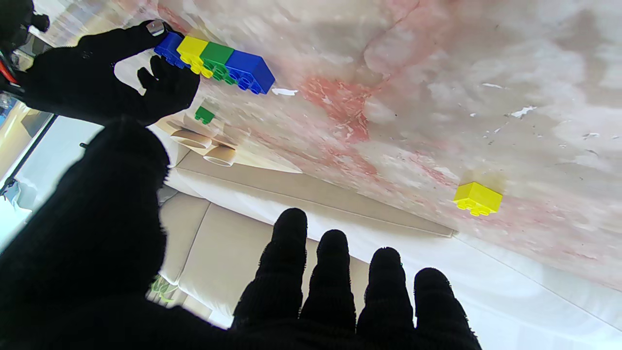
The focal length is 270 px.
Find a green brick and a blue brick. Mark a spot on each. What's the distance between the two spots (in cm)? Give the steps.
Green brick: pixel (216, 52), depth ≈ 24.3 cm
Blue brick: pixel (249, 71), depth ≈ 22.8 cm
Offset in the image plane ≈ 4.1 cm
Depth offset = 24.3 − 22.8 = 1.5 cm
Total distance = √(offset in the image plane² + depth offset²) = √(4.1² + 1.5²) = 4.4 cm
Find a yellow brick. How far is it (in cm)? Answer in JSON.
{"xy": [476, 198], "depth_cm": 26.4}
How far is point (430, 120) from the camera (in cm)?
20.4
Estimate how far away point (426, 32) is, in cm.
13.7
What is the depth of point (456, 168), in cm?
25.7
